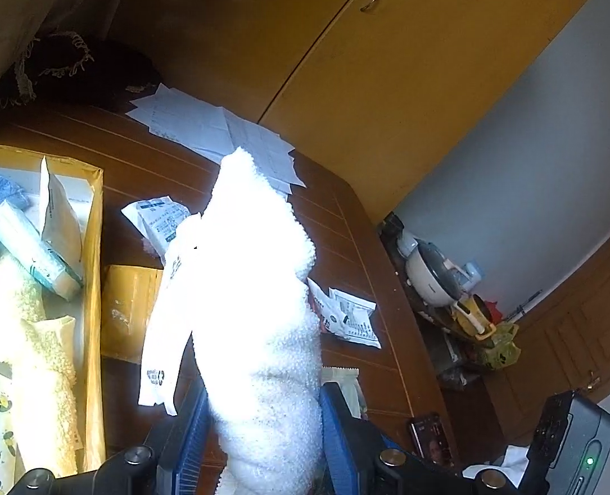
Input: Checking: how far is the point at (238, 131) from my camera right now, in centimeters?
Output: 64.0 cm
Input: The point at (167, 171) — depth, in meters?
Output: 0.412 m
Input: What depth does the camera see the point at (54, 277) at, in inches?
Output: 6.3 in
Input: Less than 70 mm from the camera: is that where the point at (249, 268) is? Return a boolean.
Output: False
